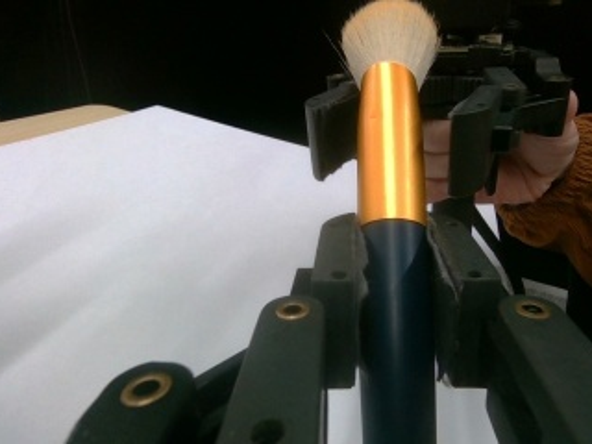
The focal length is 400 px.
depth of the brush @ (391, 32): 10 cm
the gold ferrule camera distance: 9 cm
